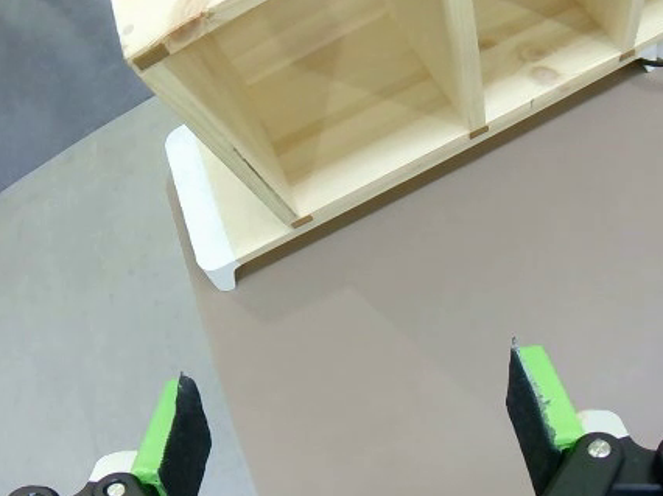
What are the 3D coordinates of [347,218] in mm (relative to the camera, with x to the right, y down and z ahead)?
(17, -31, 594)

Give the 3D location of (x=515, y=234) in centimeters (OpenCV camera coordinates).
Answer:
(18.3, -1.2, 54.0)

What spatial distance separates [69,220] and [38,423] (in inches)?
27.60

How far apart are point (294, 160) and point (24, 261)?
163.0cm

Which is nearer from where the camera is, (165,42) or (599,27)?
(165,42)

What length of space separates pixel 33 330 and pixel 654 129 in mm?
1823

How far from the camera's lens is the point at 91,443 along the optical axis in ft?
4.961

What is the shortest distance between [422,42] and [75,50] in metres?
2.047

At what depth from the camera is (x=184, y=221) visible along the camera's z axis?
59.1 centimetres

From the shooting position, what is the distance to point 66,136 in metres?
1.932

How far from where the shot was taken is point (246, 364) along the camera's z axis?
0.575 meters

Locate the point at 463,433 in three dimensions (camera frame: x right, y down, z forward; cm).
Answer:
(12.3, 17.2, 49.6)

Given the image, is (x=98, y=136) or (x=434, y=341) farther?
(x=98, y=136)

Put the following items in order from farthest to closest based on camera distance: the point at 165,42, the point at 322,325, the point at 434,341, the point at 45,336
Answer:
the point at 45,336
the point at 322,325
the point at 434,341
the point at 165,42

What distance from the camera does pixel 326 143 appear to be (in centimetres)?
55.3

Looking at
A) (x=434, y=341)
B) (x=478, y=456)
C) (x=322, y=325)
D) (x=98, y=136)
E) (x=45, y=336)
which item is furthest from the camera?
(x=98, y=136)

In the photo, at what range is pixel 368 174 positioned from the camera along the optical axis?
529mm

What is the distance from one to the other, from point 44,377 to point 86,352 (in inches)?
7.62

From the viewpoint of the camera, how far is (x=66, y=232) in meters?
1.782

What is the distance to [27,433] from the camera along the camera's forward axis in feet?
5.180

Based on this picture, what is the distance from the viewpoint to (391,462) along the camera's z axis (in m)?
0.505

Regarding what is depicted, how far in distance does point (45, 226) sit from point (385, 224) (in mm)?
1634

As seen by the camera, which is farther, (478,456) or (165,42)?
(478,456)
